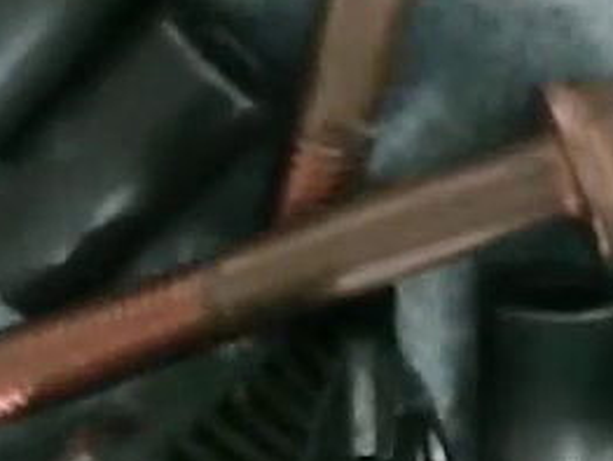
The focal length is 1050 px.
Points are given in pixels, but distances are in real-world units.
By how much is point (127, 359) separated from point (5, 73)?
0.030m

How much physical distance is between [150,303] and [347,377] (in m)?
0.021

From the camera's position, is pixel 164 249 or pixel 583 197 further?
pixel 164 249

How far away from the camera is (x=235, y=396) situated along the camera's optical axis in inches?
4.15

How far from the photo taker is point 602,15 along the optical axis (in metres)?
0.101

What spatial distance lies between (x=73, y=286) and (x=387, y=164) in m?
0.033

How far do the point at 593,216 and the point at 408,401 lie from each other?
3.2 centimetres

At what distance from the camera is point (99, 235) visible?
0.347 ft

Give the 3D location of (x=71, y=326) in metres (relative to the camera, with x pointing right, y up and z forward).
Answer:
(-0.023, -0.009, 0.111)

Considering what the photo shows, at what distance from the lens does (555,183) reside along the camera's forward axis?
9.8cm

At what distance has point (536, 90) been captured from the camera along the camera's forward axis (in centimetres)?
10.5

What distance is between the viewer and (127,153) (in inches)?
3.94

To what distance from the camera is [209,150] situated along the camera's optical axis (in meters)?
0.103

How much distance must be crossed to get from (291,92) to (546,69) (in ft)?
0.087

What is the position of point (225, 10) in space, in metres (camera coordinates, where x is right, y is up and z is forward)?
(-0.008, 0.022, 0.108)

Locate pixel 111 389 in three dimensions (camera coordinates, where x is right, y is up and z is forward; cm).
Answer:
(-2.1, -1.7, 12.5)

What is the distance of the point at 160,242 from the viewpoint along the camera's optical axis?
0.118 metres

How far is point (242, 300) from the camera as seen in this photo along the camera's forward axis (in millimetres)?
107
